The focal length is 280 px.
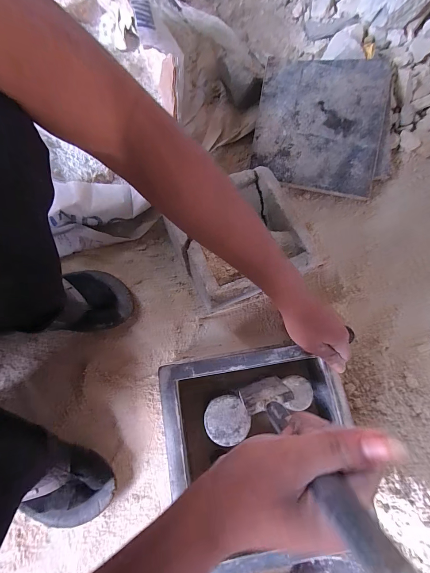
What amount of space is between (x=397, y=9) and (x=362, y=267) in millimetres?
548

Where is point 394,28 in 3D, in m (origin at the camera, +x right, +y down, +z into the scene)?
(0.396, -0.568, 0.618)

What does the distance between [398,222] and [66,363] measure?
0.70 metres

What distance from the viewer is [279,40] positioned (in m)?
0.69

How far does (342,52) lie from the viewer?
0.59 meters

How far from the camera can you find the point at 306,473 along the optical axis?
6.35 inches

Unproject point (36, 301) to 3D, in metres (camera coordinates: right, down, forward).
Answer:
(-0.247, 0.021, 0.389)

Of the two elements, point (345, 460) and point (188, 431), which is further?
point (188, 431)

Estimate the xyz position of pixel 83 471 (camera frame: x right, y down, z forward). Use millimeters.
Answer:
(-199, 280, 424)

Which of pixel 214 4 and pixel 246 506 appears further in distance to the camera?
pixel 214 4

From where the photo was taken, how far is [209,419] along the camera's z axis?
35.8cm

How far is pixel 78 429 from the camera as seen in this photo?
1.531 feet

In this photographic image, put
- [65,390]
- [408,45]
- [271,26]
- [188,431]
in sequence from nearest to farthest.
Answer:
[188,431]
[65,390]
[408,45]
[271,26]

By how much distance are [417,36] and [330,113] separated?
11.78 inches

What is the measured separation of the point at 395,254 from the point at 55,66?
2.013 feet

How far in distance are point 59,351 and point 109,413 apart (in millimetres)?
139

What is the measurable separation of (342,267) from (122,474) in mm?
531

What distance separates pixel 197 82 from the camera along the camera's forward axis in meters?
0.65

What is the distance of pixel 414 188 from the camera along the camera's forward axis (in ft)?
2.01

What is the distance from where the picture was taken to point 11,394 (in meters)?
0.48

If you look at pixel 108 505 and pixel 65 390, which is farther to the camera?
pixel 65 390

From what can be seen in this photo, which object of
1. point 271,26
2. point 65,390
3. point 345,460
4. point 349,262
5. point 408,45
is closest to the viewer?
point 345,460

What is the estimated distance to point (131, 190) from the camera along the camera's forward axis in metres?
0.48
